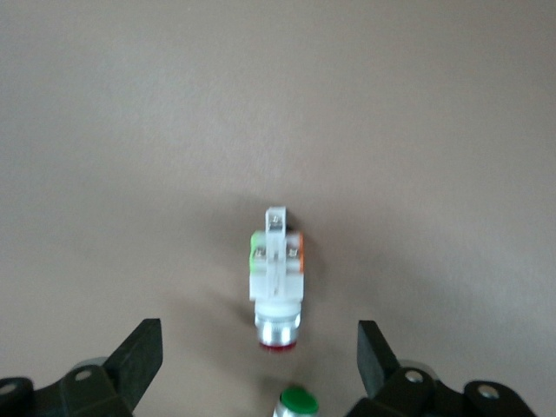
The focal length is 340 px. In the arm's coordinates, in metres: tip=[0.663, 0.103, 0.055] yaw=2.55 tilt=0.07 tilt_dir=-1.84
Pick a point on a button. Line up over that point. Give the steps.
Button: pixel (275, 274)
Where the gripper would land: (264, 318)
Offset right in the picture ≈ 0.007 m
Offset up in the picture ≈ 0.027 m
Picture right, in the arm's axes = (cos(yaw), sin(yaw)) = (cos(2.55), sin(2.55)) = (-0.830, 0.558)
Picture up, in the arm's axes = (-sin(yaw), cos(yaw)) = (-0.558, -0.830)
Move = offset right × picture right + offset up × picture up = 0.007 × (-0.830, 0.558) + 0.027 × (-0.558, -0.830) = (-0.021, -0.019) m
Goal = tip + move = (0.663, 0.103) + (-0.021, -0.019) = (0.642, 0.084) m
Distance to move = √((-0.021)² + (-0.019)²) = 0.028 m
Lined up already (within 0.02 m)? 0.028 ≥ 0.02, so no
